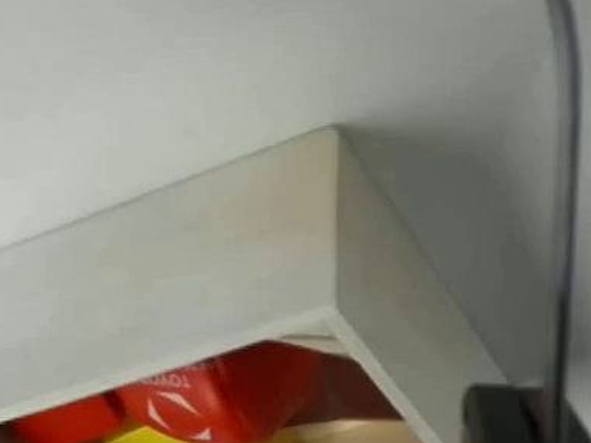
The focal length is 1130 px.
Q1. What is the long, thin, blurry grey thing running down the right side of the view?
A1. A thin rod or cable

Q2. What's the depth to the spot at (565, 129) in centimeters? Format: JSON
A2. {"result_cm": 29.0}

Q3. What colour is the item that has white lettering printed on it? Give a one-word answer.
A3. Red

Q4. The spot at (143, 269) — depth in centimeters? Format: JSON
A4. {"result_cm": 29.1}

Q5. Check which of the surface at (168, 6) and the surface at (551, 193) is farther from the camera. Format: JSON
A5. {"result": "surface at (551, 193)"}

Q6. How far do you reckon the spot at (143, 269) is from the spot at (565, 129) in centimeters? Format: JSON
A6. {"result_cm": 11.4}

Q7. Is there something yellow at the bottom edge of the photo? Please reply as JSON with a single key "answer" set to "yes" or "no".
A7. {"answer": "yes"}

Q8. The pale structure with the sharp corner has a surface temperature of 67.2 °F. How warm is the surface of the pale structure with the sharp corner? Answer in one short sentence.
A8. Its surface temperature is 67.2 °F.

